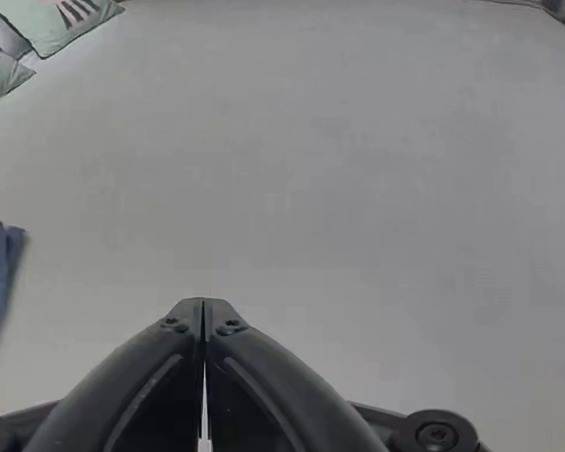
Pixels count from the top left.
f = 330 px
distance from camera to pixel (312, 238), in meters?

~0.265 m

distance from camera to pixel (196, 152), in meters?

~0.343 m

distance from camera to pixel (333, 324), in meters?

~0.220 m

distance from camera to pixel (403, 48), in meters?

~0.478 m

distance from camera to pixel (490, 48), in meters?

~0.474 m

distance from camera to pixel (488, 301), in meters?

~0.217 m

